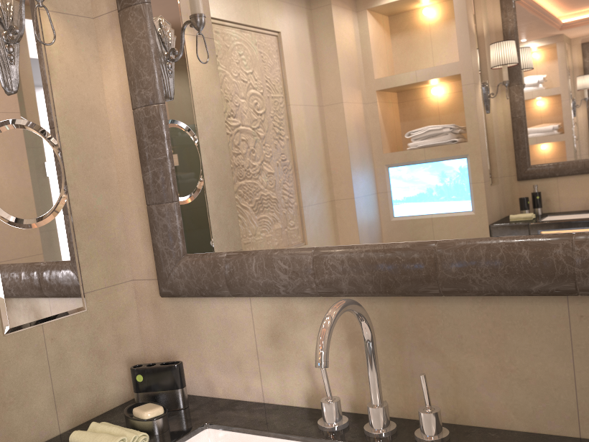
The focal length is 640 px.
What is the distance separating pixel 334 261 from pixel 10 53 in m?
0.79

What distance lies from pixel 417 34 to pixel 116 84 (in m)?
0.76

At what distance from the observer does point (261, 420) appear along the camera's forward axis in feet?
4.26

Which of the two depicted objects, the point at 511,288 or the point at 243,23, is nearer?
the point at 511,288

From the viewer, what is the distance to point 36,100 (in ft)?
4.49

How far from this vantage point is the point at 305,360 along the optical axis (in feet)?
4.35

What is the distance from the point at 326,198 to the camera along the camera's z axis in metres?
1.23

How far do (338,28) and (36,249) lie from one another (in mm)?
770

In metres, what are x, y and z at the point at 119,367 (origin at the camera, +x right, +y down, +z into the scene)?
(-0.42, 0.35, 1.51)

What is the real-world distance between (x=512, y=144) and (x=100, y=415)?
1.06 m

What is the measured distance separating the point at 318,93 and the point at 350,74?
0.24 feet

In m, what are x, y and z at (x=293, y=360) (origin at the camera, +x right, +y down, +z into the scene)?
(0.00, 0.30, 1.34)

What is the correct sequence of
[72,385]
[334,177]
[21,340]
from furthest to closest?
[72,385]
[21,340]
[334,177]

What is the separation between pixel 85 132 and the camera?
4.86ft

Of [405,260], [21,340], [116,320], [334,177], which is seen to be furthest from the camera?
[116,320]

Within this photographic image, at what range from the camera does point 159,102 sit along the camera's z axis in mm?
1412

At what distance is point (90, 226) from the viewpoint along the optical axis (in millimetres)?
1472

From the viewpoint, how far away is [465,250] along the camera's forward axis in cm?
108

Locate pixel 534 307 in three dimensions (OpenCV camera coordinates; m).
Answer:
(0.40, 0.14, 1.07)

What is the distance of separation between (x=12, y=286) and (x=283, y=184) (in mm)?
592

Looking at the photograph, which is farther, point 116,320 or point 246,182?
point 116,320

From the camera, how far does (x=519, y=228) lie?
1.05 m
